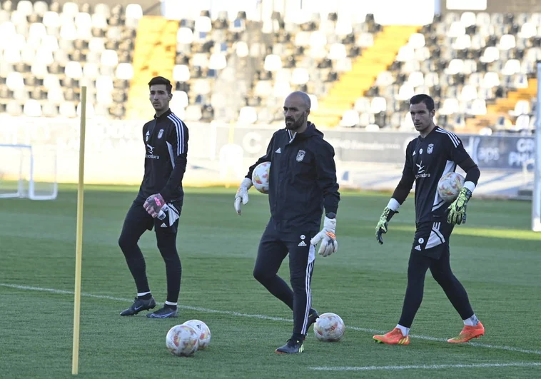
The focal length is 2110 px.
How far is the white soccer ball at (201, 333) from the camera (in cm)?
1520.3
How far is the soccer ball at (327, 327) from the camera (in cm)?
1639.1
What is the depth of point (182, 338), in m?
14.727
